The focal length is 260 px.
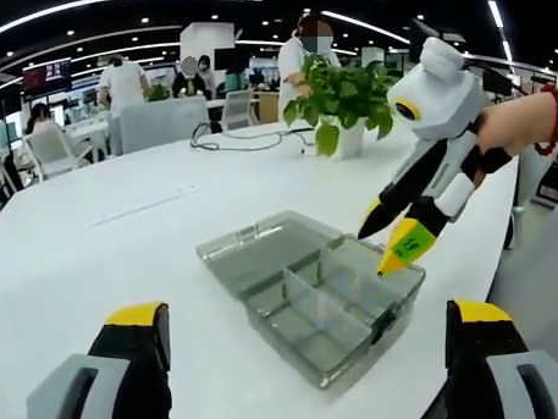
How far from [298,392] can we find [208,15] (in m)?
6.190

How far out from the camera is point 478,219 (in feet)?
1.263

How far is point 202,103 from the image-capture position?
1172 mm

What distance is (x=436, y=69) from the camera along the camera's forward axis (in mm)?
145

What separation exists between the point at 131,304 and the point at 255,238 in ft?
0.630

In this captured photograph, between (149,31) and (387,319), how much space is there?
21.458 ft

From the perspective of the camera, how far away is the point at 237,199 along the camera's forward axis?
516 millimetres

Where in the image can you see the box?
(316, 290)

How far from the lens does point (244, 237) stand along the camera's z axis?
35.1 cm

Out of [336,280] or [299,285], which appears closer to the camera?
[299,285]

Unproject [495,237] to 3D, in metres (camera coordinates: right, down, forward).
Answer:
(0.372, 0.058, 0.329)

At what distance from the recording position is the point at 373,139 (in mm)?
956

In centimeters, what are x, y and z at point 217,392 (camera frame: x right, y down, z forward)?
(-5.7, 16.0, 17.9)

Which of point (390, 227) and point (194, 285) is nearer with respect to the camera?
point (194, 285)

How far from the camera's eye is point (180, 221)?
1.465ft

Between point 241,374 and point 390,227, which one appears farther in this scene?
point 390,227

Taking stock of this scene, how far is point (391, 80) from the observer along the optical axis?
2.061ft

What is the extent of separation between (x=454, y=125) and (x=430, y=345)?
20.8cm
